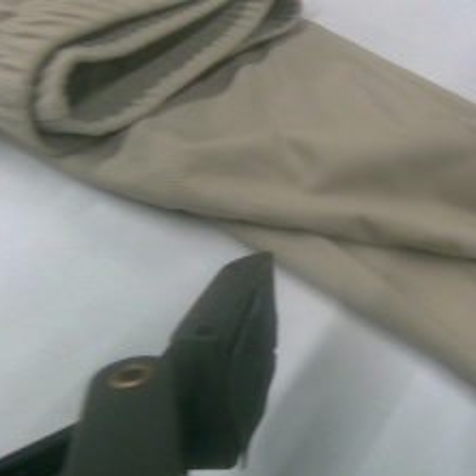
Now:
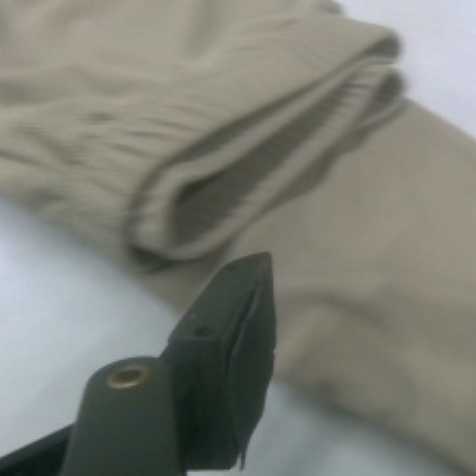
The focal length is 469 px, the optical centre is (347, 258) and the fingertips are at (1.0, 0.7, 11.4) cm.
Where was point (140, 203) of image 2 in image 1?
[39, 80]
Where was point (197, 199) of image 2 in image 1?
[103, 94]
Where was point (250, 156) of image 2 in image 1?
[149, 52]
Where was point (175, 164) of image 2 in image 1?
[71, 46]
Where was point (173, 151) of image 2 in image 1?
[67, 34]
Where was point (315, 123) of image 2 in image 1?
[215, 34]
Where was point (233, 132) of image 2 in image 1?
[130, 29]
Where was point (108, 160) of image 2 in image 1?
[9, 47]
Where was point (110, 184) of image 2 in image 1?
[12, 66]
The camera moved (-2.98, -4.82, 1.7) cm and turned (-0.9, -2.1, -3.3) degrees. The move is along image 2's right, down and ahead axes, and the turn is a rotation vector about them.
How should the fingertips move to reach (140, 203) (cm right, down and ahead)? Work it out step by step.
In image 1: (39, 80)
Lens distortion: small
Without the rotation = (39, 80) rotated by (0.9, 2.1, 3.3) degrees = (72, 59)
Parallax in y = 59 − 203 = -144 px
Pixels from centre = 59 − 258 = -199 px
Depth = (focal length × move down − pixels from centre × move ahead) ÷ parallax = (469 × (-4.82) − (-199) × 1.7) ÷ (-144) = (-2260.58 − (-338.3)) ÷ (-144) = -1922.28 ÷ (-144) = 13.3 cm
Right of the camera = (x − centre x) × depth ÷ focal length = (140 − 347) × 13.3 ÷ 469 = -5.9 cm
Down from the camera = (y − centre y) × depth ÷ focal length = (203 − 258) × 13.3 ÷ 469 = -1.6 cm
Offset = (right, down, depth) − fingertips = (-5.9, -1.6, 13.3) − (1.0, 0.7, 11.4) = (-6.9, -2.3, 1.9) cm
Between the fingers? no
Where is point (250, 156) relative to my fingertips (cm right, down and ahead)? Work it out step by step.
In image 1: (149, 52)
Lens distortion: small
Without the rotation = (149, 52) rotated by (0.9, 2.1, 3.3) degrees = (180, 36)
Parallax in y = 36 − 156 = -120 px
Pixels from centre = 36 − 258 = -222 px
Depth = (focal length × move down − pixels from centre × move ahead) ÷ parallax = (469 × (-4.82) − (-222) × 1.7) ÷ (-120) = (-2260.58 − (-377.4)) ÷ (-120) = -1883.18 ÷ (-120) = 15.7 cm
Right of the camera = (x − centre x) × depth ÷ focal length = (250 − 347) × 15.7 ÷ 469 = -3.2 cm
Down from the camera = (y − centre y) × depth ÷ focal length = (156 − 258) × 15.7 ÷ 469 = -3.4 cm
Offset = (right, down, depth) − fingertips = (-3.2, -3.4, 15.7) − (1.0, 0.7, 11.4) = (-4.2, -4.1, 4.3) cm
Between the fingers? no
